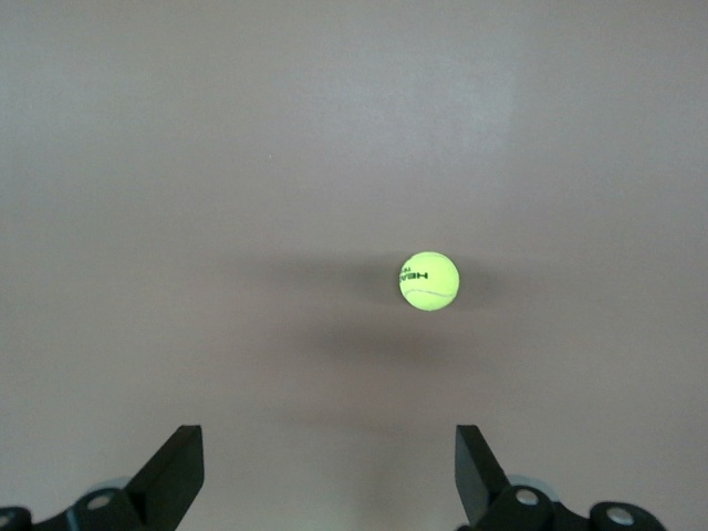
would the tennis ball seen at (428, 281) be more than 1 inch across
Answer in JSON.
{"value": true}

